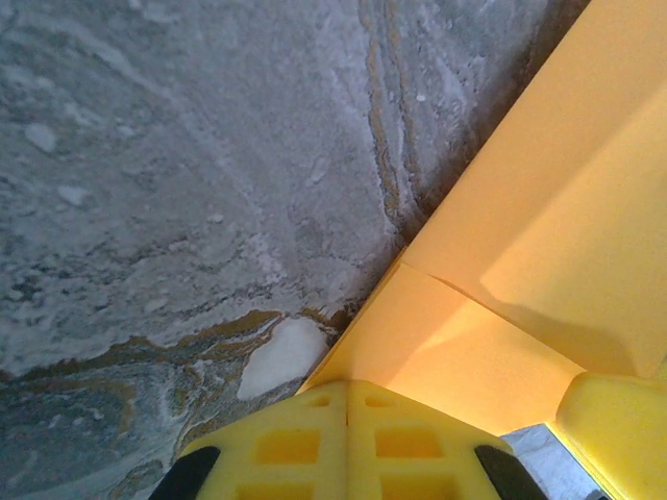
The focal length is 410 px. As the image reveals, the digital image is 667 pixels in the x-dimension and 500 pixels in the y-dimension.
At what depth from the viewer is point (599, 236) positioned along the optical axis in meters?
0.106

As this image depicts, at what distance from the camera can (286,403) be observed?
0.078 metres

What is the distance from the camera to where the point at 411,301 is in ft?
0.279

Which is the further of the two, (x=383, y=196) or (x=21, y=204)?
(x=383, y=196)

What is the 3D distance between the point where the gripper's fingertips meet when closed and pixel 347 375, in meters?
0.011

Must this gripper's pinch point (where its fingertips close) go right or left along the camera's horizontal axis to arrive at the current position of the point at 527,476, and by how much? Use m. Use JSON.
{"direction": "right", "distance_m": 0.024}

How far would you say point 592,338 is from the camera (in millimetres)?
118

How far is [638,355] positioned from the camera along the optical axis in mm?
121

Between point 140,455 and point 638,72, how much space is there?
0.124 meters

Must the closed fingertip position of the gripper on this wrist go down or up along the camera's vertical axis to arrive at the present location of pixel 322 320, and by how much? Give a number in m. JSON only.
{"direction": "up", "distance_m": 0.021}

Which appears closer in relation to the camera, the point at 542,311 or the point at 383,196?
the point at 383,196

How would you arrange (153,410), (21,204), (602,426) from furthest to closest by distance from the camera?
1. (602,426)
2. (153,410)
3. (21,204)

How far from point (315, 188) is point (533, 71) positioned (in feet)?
0.172

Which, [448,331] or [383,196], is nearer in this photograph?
[383,196]

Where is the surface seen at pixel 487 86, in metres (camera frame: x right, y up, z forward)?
(0.028, 0.031, 0.076)

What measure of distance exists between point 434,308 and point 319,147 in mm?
46

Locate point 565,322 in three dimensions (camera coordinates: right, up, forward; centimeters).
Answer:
(6.3, -2.0, 11.3)

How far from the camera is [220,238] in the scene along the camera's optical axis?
6.0 cm

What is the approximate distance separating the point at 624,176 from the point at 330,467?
96 mm

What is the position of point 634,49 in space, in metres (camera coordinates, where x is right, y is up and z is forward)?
(0.061, 0.042, 0.084)

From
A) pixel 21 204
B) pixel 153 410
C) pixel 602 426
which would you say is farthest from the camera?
pixel 602 426

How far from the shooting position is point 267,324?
0.072 m

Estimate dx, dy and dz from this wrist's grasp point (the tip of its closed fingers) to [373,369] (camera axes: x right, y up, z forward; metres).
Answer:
(0.006, 0.009, -0.004)

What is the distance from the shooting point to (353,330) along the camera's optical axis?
8.2cm

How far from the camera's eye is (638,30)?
0.271ft

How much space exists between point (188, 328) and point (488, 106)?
0.222 ft
